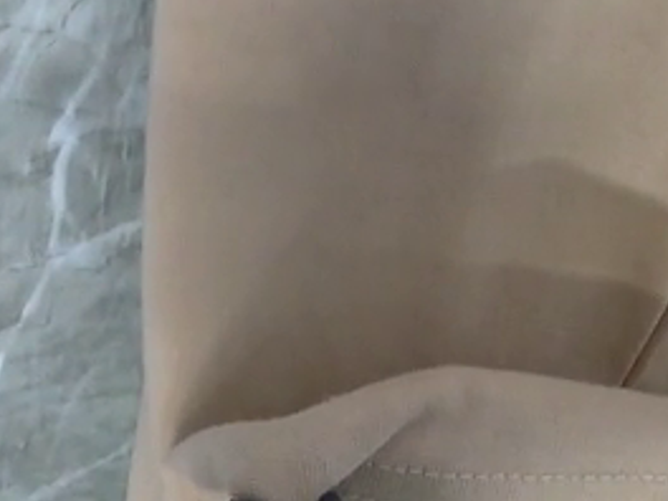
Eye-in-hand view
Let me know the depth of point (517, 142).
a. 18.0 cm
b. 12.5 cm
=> a
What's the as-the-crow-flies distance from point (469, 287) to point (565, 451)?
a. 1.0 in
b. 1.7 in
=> b
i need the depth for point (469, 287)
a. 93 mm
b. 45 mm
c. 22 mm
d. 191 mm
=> d
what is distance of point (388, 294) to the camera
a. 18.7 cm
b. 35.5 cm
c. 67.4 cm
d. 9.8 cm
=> a
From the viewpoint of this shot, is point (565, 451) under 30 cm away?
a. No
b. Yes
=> b
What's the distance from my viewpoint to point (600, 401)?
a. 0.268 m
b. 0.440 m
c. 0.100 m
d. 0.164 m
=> d
